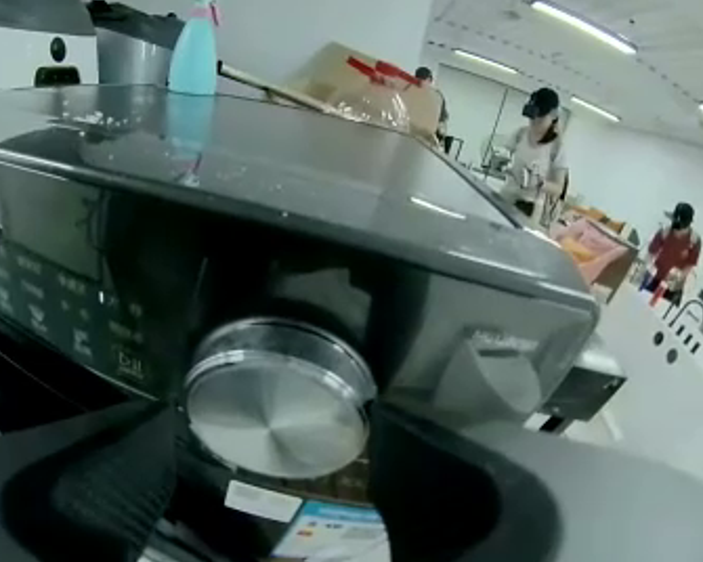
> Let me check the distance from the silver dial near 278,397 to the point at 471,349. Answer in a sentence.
In the real scene, the silver dial near 278,397 and the point at 471,349 are separated by 63 millimeters, point to point.
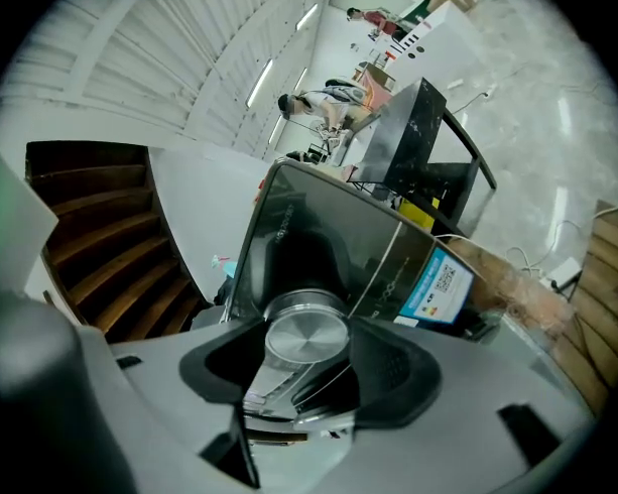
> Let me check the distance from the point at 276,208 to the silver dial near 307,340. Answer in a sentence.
In the real scene, the point at 276,208 and the silver dial near 307,340 are separated by 92 millimeters, point to point.
